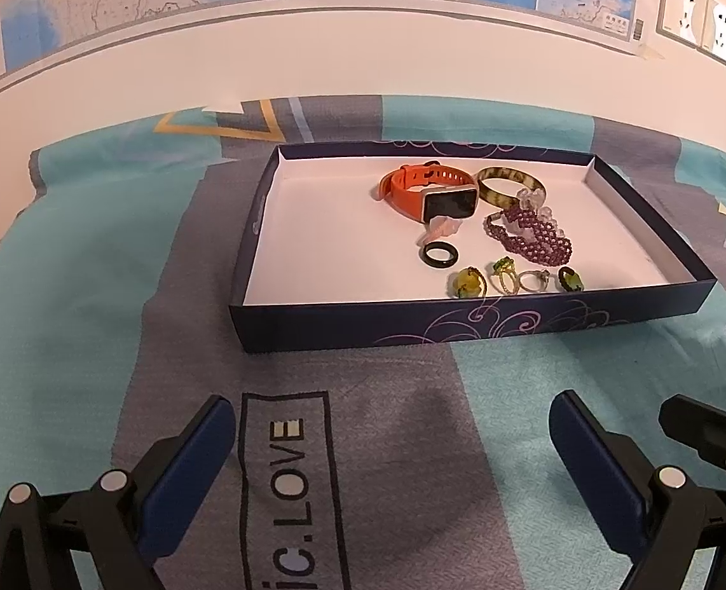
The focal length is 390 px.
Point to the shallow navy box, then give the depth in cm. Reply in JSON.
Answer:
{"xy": [471, 322], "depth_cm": 18.2}

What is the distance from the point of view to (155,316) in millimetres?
204

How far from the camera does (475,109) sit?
36.7cm

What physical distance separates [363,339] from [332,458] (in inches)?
2.33

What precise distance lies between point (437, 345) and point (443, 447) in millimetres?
56

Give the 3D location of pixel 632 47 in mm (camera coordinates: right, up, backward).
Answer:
(318, 300, -315)

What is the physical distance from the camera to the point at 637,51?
0.318 metres

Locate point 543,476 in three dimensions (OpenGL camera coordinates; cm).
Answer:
(7.5, -7.8, -14.0)

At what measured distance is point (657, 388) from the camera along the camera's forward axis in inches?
6.47

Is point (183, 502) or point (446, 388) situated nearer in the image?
point (183, 502)

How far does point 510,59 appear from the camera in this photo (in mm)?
342

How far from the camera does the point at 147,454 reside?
77 millimetres

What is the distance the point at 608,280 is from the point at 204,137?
391mm

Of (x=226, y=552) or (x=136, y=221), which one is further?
(x=136, y=221)

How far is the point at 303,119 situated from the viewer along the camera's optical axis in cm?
36.2

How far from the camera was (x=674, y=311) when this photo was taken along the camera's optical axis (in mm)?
195

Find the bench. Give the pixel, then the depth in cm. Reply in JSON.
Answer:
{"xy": [70, 283], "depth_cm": 22.3}

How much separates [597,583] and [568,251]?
197mm

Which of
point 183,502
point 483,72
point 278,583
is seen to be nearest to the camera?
point 183,502
